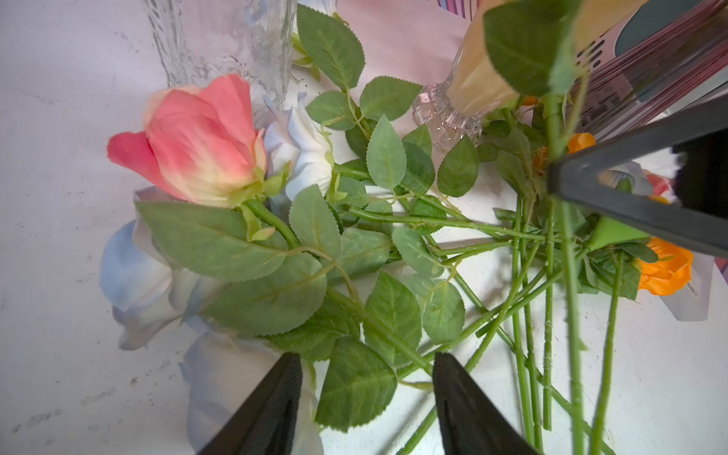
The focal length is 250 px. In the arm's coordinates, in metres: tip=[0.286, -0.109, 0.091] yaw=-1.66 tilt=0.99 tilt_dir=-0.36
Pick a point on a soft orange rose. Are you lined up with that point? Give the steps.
Soft orange rose: pixel (198, 152)
Where the gripper would land if lowered vertically: (340, 366)
Error right in the image ≈ -0.074 m
Error up in the image ≈ 0.076 m
Image right, in the arm's axes = (cos(yaw), sin(yaw)) = (cos(-1.66), sin(-1.66)) = (-0.089, -0.996)
Image up, in the arm's axes = (-sin(yaw), cos(yaw)) = (0.996, -0.089)
Move = error right × image right + error up × image up = -0.074 × (-0.089, -0.996) + 0.076 × (0.996, -0.089) = (0.082, 0.067) m
Target = tip + move = (0.286, -0.109) + (0.082, 0.067) = (0.368, -0.042) m
Distance to move = √(0.082² + 0.067²) = 0.106 m
Lined up (within 0.02 m)? 0.106 ≥ 0.02, so no
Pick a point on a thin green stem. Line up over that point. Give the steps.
Thin green stem: pixel (382, 218)
Where the gripper would land if lowered vertically: (340, 366)
Error right in the image ≈ 0.041 m
Error up in the image ≈ 0.098 m
Image right, in the arm's axes = (cos(yaw), sin(yaw)) = (cos(-1.66), sin(-1.66)) = (-0.089, -0.996)
Image up, in the arm's axes = (-sin(yaw), cos(yaw)) = (0.996, -0.089)
Move = error right × image right + error up × image up = 0.041 × (-0.089, -0.996) + 0.098 × (0.996, -0.089) = (0.094, -0.050) m
Target = tip + move = (0.286, -0.109) + (0.094, -0.050) = (0.380, -0.159) m
Distance to move = √(0.094² + (-0.050)²) = 0.106 m
Already lined up (within 0.02 m)? 0.106 ≥ 0.02, so no
